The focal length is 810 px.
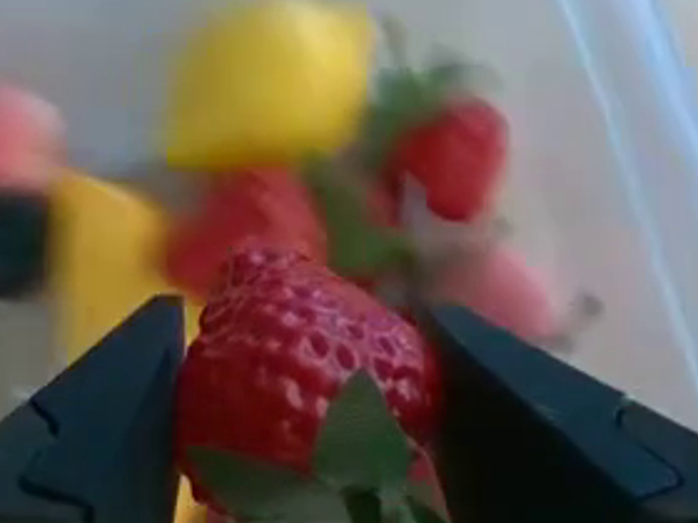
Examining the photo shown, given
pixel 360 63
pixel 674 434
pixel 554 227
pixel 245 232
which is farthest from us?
pixel 554 227

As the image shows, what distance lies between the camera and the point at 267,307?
0.294ft

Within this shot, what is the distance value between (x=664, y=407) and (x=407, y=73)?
114 millimetres

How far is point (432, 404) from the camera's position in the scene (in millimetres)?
95

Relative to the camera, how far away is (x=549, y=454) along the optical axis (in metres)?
0.08

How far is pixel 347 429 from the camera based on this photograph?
0.278ft

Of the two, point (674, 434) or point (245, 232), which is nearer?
point (674, 434)

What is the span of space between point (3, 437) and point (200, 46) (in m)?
0.13

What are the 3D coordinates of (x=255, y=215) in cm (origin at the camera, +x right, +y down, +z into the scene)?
(-2.0, -1.0, 17.3)

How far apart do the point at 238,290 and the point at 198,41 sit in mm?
103

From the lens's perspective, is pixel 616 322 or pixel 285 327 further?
pixel 616 322

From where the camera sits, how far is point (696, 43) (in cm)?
25.8

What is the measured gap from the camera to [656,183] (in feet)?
0.81

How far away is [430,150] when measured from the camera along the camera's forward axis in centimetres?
19.7

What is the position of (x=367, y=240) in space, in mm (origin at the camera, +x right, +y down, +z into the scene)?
(4, -5, 186)

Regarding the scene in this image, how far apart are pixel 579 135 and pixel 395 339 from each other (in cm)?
16.6

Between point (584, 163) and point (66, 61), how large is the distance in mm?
147

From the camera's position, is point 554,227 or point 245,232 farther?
point 554,227

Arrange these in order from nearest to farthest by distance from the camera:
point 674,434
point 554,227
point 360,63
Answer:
point 674,434 → point 360,63 → point 554,227

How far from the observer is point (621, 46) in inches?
9.89

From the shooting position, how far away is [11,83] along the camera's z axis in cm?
19.7

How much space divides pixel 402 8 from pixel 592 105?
0.06 meters

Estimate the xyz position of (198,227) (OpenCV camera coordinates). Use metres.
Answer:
(-0.033, -0.007, 0.174)
